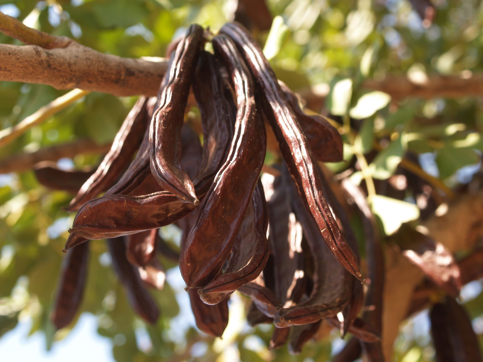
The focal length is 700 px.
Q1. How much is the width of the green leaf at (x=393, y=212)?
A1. 3.5 cm

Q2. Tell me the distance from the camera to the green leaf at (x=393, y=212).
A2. 50.6 cm

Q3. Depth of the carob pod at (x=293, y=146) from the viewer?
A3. 36.3 cm

